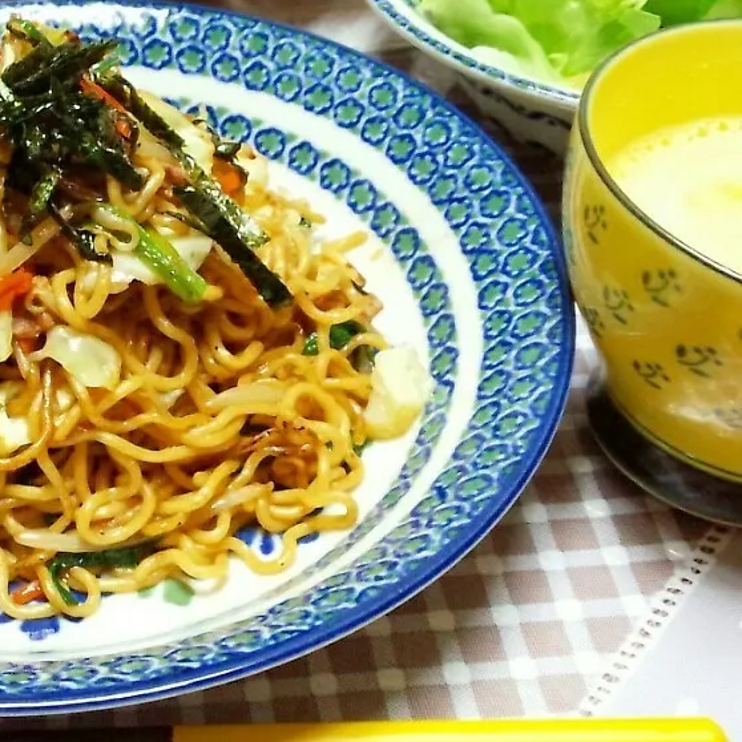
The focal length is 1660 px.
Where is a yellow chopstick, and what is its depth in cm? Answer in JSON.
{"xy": [464, 737], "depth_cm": 33.7}
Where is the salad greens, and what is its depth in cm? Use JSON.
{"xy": [533, 1], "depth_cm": 47.8}
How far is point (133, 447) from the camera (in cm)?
38.4
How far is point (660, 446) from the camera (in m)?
0.375
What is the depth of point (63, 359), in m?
0.377
